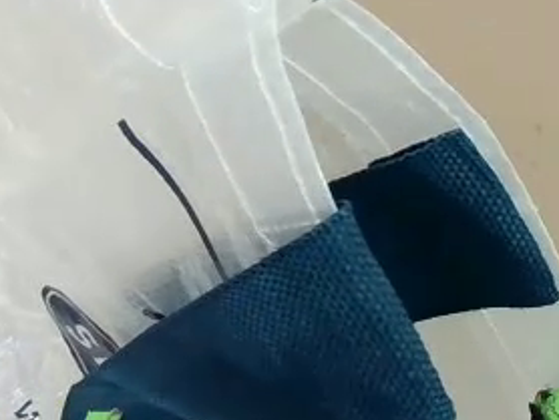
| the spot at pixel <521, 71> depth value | 49.0 cm |
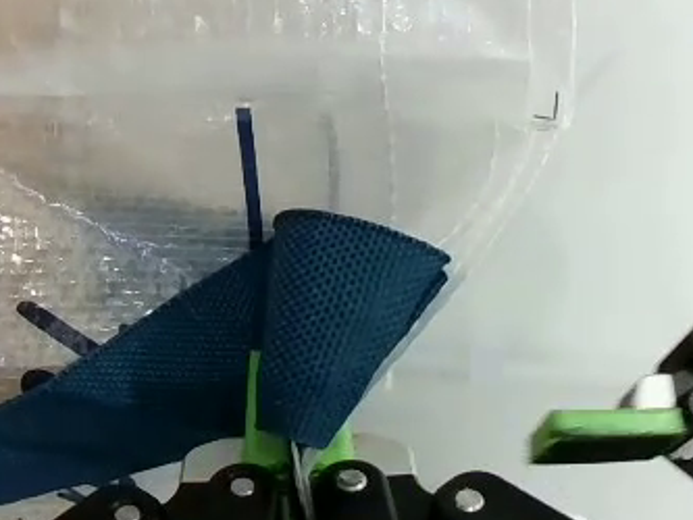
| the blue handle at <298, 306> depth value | 11.9 cm |
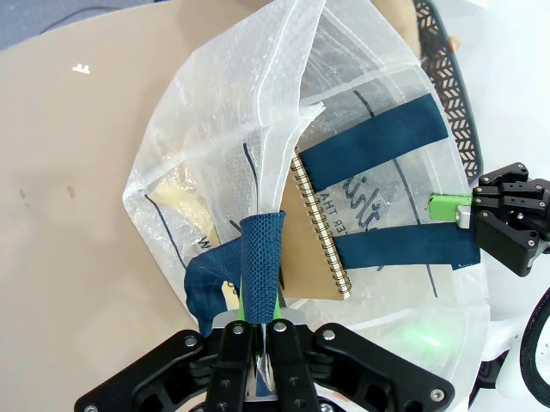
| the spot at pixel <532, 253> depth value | 15.9 cm |
